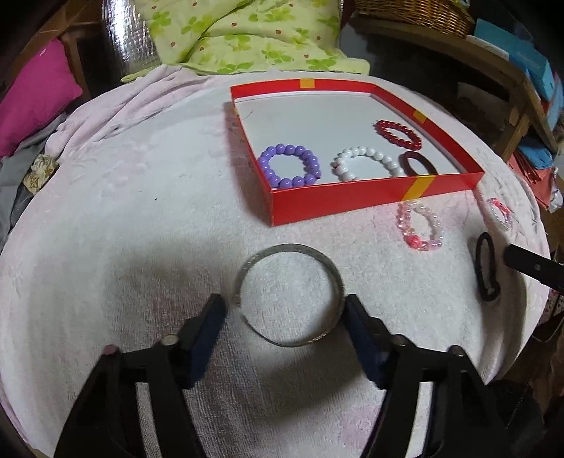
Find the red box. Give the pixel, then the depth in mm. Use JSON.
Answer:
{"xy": [353, 201], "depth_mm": 145}

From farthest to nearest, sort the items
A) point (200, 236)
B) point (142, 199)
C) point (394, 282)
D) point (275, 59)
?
point (275, 59) → point (142, 199) → point (200, 236) → point (394, 282)

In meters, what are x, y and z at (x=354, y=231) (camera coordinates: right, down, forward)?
(0.051, -0.007, 0.146)

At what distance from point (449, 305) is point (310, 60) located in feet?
2.343

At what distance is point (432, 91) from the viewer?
0.571 meters

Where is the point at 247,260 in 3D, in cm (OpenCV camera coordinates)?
(-2.2, 1.2, 13.6)

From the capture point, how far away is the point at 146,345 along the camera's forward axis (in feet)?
0.339

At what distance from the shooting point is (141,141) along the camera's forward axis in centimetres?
23.7

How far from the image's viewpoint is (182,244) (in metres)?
0.144

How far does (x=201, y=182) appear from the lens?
0.596ft

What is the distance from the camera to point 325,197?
0.134 metres

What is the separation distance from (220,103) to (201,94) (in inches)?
4.88

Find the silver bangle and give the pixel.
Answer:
[289, 294]

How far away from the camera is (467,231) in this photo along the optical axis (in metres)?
0.147

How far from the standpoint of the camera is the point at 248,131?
0.710ft

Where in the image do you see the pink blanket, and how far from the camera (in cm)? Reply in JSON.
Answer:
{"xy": [141, 218], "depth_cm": 15.8}

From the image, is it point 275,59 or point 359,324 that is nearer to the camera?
point 359,324

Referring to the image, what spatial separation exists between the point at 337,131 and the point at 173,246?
205mm

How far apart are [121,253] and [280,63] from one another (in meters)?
0.665

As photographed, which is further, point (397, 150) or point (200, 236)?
point (397, 150)
